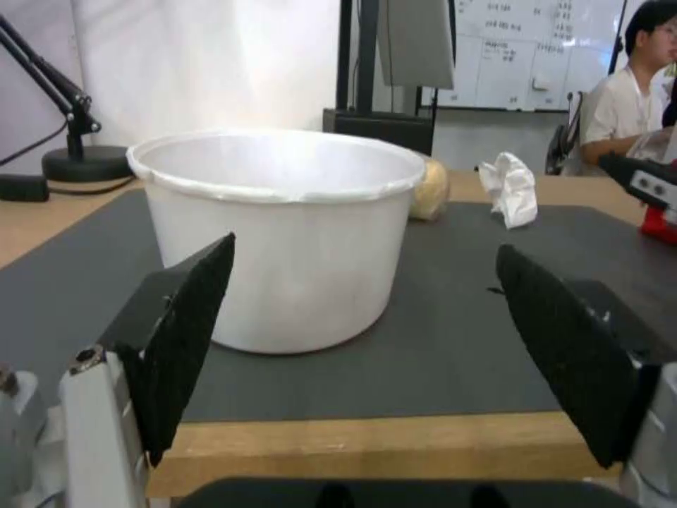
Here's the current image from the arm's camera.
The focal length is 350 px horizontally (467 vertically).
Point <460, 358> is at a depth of 9.3 in.
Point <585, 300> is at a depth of 3.2 in.
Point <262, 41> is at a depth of 28.9 in.
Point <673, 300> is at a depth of 12.5 in.
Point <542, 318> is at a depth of 3.8 in.
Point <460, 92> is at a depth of 104.9 in.
